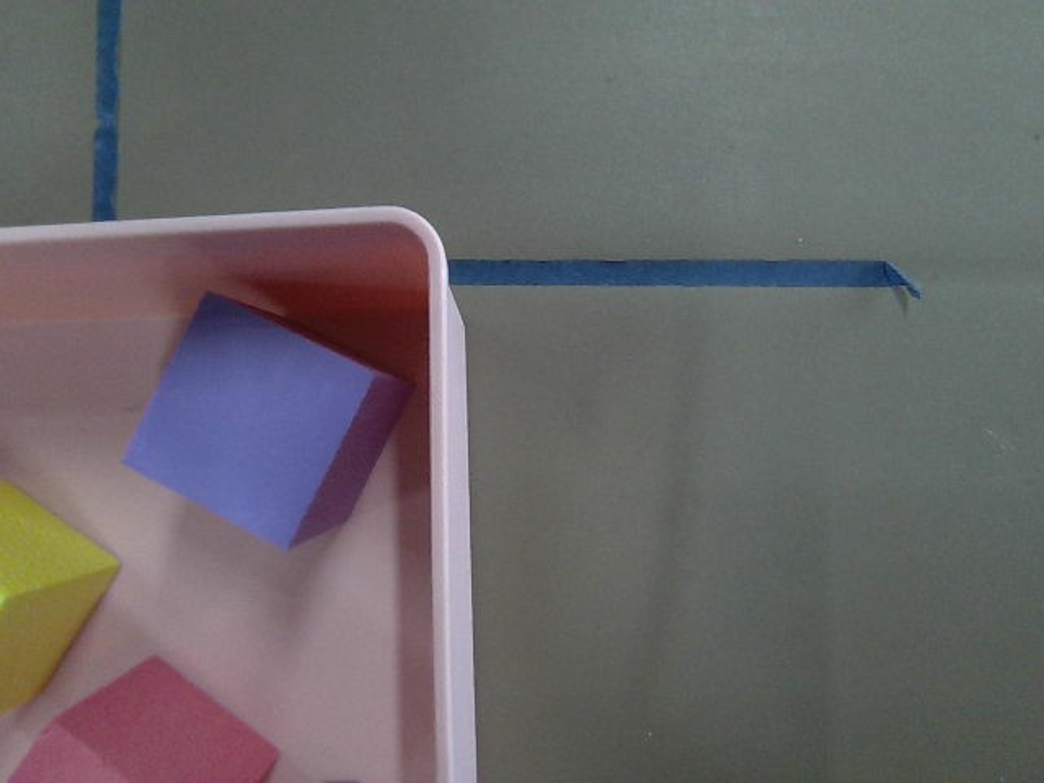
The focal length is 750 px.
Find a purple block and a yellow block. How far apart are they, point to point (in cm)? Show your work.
Purple block: pixel (266, 424), depth ≈ 23.5 cm
Yellow block: pixel (56, 571), depth ≈ 26.6 cm
Difference across the image ≈ 10.1 cm
Depth difference = 26.6 - 23.5 = 3.1 cm
Distance = √(difference across the image² + depth difference²) = √(10.1² + 3.1²) = 10.6 cm
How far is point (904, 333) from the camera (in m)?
0.28
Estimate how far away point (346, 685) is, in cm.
29.0
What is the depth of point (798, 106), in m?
0.29
